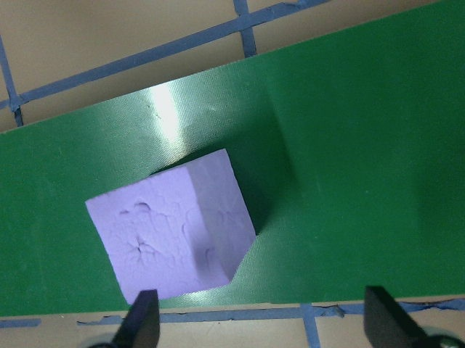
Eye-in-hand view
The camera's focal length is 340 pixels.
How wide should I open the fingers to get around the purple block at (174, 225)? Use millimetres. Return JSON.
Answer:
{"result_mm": 83}
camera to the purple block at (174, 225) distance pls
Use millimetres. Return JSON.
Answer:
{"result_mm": 159}
